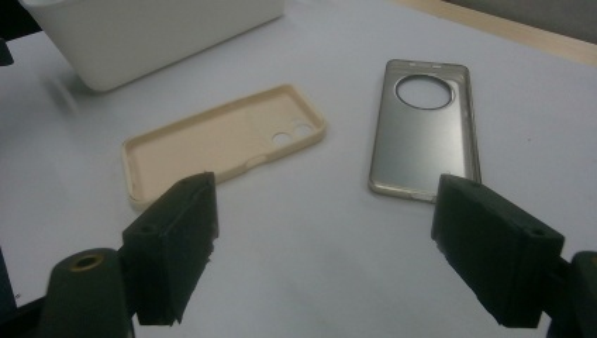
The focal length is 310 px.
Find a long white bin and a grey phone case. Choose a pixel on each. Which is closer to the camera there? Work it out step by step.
Long white bin: at (154, 35), depth: about 31.6 cm
Grey phone case: at (424, 127), depth: about 25.9 cm
Compare the depths: 25.9 < 31.6
Closer to the camera: grey phone case
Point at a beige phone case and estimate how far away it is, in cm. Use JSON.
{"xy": [221, 138], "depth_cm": 26.8}
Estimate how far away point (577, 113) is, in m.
0.252
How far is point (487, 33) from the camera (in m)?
0.340
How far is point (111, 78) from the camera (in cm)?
31.3
